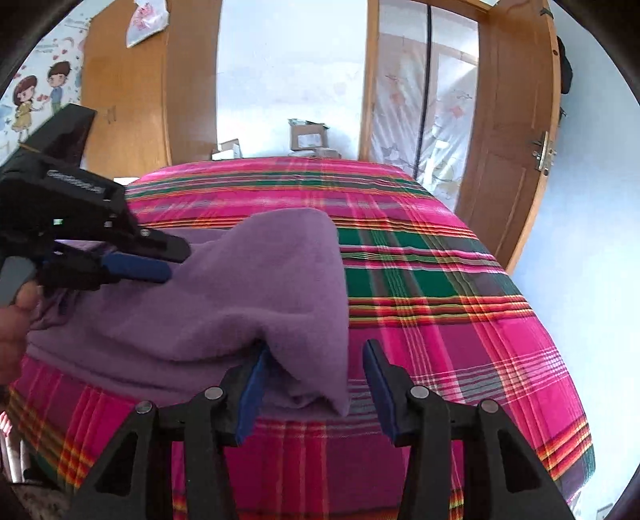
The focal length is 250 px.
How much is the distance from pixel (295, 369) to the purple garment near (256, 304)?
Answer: 4.5 centimeters
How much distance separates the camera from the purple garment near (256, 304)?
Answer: 13.5 centimeters
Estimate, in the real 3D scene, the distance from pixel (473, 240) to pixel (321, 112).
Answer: 137.6 centimeters
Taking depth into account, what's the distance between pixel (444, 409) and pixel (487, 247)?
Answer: 137.0 centimeters
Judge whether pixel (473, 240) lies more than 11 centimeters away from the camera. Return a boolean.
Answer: true
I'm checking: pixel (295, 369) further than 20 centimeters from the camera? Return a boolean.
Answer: false
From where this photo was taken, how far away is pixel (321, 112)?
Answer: 123.7 centimeters
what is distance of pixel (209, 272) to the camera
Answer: 15.6 centimeters
